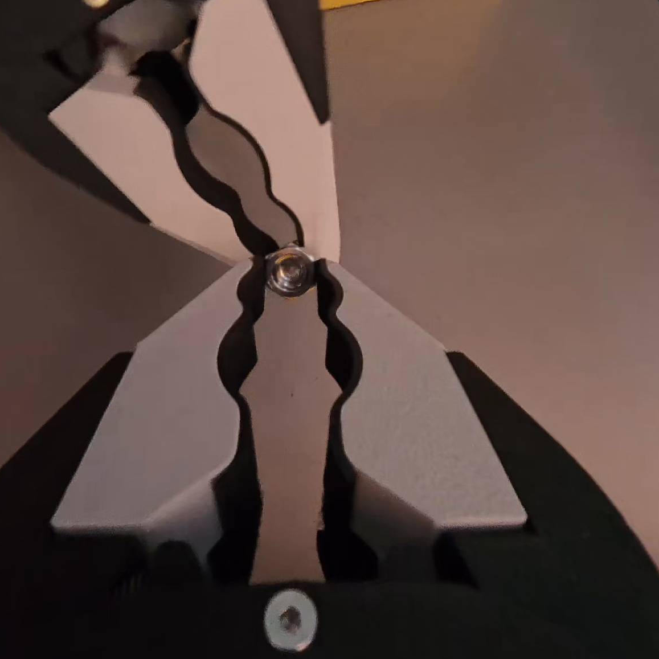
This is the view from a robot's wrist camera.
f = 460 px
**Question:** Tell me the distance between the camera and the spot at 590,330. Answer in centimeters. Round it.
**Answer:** 29 centimetres

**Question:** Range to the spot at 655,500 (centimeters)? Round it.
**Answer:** 28 centimetres

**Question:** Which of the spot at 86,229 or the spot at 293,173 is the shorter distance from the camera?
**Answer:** The spot at 293,173

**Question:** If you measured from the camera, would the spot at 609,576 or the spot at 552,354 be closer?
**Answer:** The spot at 609,576

